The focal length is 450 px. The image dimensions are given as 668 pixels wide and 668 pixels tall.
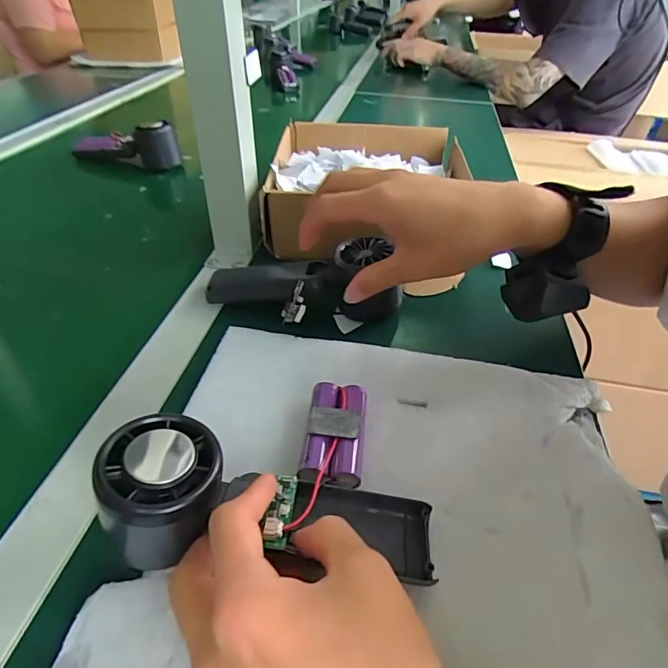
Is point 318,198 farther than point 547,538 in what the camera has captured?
Yes

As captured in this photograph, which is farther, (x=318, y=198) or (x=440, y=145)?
(x=440, y=145)

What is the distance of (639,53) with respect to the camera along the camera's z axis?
1.053m

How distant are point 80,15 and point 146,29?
0.497ft

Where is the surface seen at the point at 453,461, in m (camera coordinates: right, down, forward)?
(0.073, 0.078, 0.276)

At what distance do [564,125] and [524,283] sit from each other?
1128mm

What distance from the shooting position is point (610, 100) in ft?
3.730

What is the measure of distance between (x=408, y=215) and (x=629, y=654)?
0.793 feet

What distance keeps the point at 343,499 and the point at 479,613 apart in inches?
3.27

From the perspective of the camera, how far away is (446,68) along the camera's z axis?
3.764 feet

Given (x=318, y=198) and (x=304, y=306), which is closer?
(x=318, y=198)

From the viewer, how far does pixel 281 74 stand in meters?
1.000

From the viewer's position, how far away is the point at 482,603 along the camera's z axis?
0.719 ft

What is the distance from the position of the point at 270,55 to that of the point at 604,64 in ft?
2.535

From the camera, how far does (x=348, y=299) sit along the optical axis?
321 millimetres

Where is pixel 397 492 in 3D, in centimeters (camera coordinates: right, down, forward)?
(3.5, 8.7, 24.7)

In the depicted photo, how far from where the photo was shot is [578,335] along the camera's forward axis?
0.368 metres

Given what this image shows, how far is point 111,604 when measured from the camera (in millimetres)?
209

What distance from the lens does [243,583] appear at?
0.155 metres

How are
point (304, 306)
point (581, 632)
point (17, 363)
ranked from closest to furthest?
point (581, 632)
point (304, 306)
point (17, 363)

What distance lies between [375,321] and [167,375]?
17.1 centimetres

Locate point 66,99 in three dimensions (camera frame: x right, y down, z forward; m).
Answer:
(-0.833, -0.728, 1.401)

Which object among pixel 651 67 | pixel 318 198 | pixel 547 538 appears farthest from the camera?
pixel 651 67
